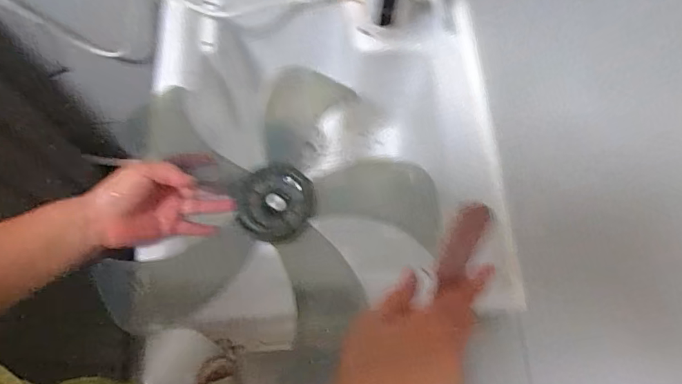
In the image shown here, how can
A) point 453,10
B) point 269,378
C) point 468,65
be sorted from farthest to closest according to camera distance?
point 269,378 > point 468,65 > point 453,10

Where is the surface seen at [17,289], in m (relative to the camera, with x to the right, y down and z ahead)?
(-0.287, 0.087, 0.424)

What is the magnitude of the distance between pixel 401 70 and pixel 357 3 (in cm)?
11.8

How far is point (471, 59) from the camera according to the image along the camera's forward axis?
0.710 m

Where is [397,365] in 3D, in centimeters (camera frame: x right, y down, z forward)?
(4.0, 12.3, 33.9)

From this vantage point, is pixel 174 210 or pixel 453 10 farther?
pixel 453 10

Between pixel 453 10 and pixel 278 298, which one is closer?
pixel 278 298

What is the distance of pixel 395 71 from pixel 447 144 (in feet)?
0.581

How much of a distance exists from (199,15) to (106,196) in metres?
0.308

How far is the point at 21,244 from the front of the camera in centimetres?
42.4

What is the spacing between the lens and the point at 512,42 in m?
0.675

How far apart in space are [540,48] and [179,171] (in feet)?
1.679

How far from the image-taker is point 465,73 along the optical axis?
0.727 m

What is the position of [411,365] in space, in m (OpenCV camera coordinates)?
(0.049, 0.122, 0.337)

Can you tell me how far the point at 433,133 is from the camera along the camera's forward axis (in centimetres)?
82.3

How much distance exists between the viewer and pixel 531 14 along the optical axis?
0.646 metres

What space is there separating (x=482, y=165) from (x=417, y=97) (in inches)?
6.97

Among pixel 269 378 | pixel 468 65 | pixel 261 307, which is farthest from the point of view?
pixel 269 378

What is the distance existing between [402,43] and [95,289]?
0.495m

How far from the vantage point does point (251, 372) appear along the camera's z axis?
3.803 feet

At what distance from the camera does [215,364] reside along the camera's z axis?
3.912 feet

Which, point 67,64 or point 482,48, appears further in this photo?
point 67,64

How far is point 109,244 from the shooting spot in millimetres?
464
